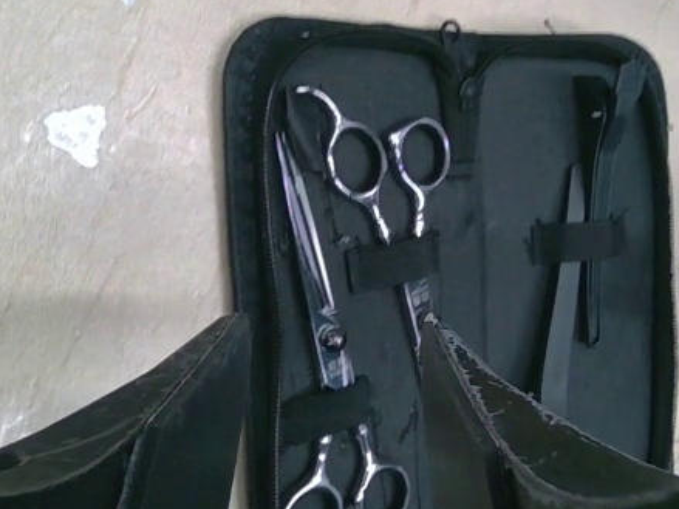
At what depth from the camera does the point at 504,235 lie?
271 millimetres

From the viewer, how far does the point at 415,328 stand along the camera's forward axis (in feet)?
0.824

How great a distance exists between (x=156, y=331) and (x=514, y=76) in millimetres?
171

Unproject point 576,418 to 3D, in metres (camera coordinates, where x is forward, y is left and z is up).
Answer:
(0.290, -0.104, -0.072)

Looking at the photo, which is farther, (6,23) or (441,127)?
(441,127)

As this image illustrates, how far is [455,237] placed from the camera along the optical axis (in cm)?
25.9

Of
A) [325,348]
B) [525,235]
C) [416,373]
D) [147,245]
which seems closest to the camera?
[147,245]

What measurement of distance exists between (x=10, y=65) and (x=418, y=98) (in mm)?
136

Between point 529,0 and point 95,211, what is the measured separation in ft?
0.657

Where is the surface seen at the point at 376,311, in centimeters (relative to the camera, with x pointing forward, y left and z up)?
(24.3, -1.4, -2.1)

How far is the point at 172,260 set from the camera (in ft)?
0.686

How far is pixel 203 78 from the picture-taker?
208 millimetres

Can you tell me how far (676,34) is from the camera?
1.113 feet

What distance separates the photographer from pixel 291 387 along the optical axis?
22.8 cm

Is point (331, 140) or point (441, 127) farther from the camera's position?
point (441, 127)

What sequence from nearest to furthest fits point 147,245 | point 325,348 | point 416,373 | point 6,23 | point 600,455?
1. point 600,455
2. point 6,23
3. point 147,245
4. point 325,348
5. point 416,373

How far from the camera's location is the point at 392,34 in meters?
0.231

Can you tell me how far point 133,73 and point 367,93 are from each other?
80 mm

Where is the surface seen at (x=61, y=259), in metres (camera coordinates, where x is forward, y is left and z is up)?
(0.193, 0.079, -0.001)

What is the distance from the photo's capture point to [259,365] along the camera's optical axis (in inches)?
8.66

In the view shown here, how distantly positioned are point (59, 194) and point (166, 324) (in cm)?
5.0

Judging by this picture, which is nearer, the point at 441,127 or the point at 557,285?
the point at 441,127

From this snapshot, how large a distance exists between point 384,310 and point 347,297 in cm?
1.7
